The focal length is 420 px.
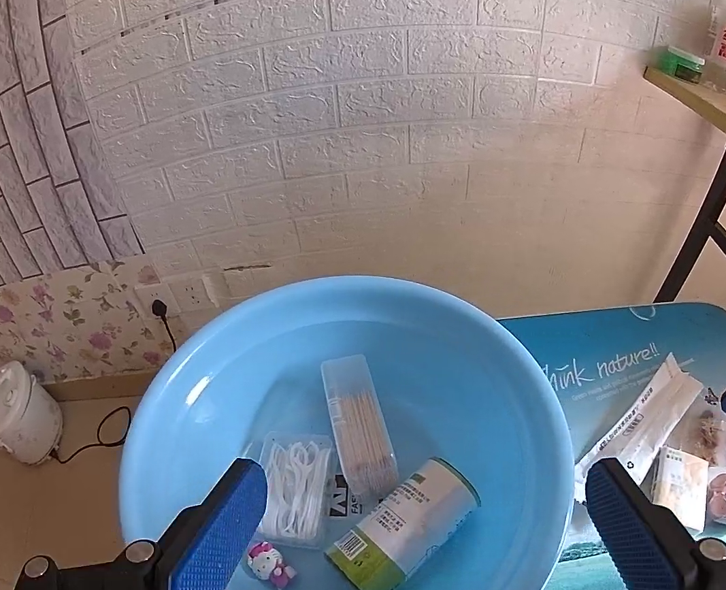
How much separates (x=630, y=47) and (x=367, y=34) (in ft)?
1.316

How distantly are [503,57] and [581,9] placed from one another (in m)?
0.148

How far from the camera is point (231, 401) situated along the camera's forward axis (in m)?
0.281

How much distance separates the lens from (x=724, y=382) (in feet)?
0.959

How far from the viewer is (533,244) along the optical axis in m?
0.752

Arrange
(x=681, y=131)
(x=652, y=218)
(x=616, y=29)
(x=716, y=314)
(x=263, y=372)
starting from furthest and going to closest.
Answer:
1. (x=652, y=218)
2. (x=681, y=131)
3. (x=616, y=29)
4. (x=716, y=314)
5. (x=263, y=372)

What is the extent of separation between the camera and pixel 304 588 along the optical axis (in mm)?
217

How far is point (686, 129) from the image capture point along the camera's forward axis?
554 millimetres

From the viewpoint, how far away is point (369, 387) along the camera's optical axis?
266 millimetres

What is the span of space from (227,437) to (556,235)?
691 mm

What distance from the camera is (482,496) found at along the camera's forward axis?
0.236 metres

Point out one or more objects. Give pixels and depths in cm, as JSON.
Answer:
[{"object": "green-and-white canister", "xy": [403, 540], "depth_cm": 20.2}, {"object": "round light-blue plastic basin", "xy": [495, 415], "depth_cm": 24.0}]

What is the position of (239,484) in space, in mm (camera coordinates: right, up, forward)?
(-33, -47, 96)

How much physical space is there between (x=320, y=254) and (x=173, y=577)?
707 mm

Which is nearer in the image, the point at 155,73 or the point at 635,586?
the point at 635,586

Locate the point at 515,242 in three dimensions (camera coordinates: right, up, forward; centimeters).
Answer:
(28.4, 10.4, 75.1)

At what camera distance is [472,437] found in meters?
0.262
